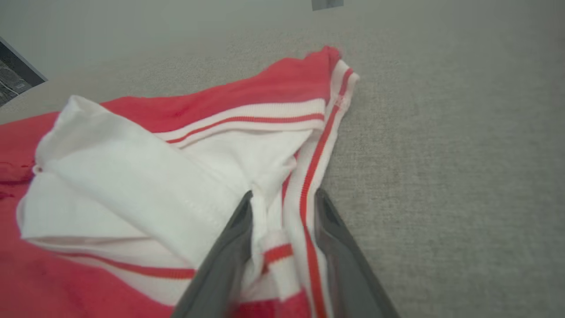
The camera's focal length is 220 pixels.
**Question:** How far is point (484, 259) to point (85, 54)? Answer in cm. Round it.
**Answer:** 98 cm.

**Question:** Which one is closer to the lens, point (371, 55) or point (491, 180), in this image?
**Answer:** Point (491, 180).

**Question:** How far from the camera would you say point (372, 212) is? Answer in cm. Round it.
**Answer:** 9 cm.

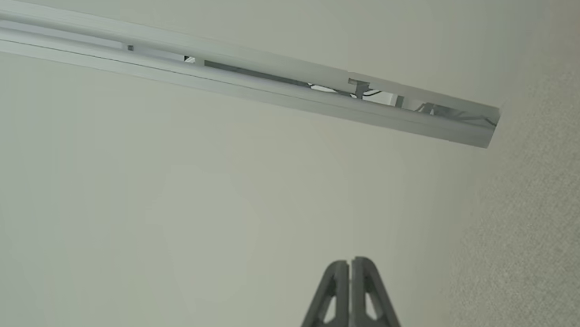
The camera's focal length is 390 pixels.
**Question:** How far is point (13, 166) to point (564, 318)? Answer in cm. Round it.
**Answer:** 90 cm.

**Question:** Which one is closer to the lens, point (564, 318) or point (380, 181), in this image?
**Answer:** Point (564, 318).

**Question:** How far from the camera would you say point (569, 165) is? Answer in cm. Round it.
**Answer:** 22 cm.

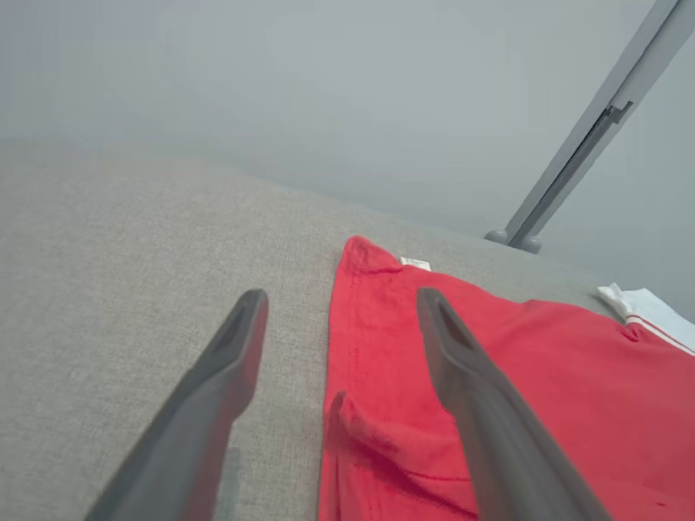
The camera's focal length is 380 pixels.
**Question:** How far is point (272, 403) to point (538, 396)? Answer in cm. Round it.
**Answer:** 16 cm.

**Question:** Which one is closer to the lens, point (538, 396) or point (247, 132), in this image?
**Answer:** Point (538, 396).

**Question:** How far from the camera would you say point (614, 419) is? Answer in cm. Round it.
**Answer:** 23 cm.

